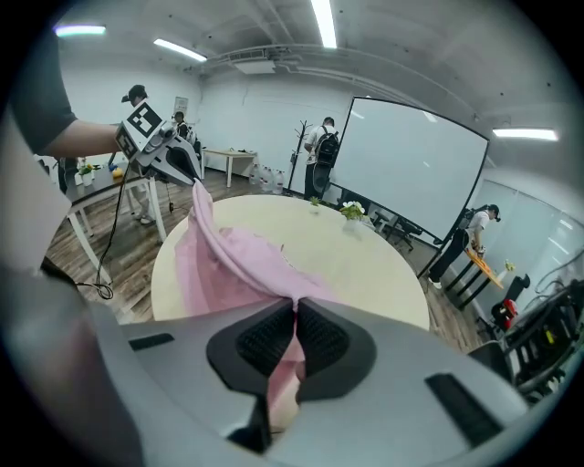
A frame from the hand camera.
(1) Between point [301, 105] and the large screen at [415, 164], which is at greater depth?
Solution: Point [301, 105].
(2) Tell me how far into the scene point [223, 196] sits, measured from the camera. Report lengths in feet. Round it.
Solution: 8 feet.
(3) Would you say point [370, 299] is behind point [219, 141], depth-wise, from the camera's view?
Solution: Nope.
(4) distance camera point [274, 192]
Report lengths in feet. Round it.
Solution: 11 feet.
